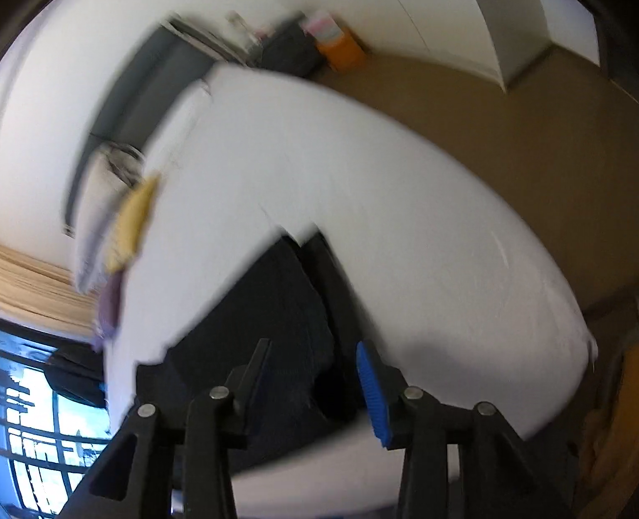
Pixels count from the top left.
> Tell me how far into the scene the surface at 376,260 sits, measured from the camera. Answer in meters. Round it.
Around 0.21 meters.
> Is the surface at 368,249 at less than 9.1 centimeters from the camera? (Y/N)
N.
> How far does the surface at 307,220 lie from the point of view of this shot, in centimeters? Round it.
28 centimeters from the camera.
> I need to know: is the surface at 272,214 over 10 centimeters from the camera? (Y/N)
Y.
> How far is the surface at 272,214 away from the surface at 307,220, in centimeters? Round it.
About 7 centimeters.
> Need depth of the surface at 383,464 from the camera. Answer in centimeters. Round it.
14 centimeters from the camera.
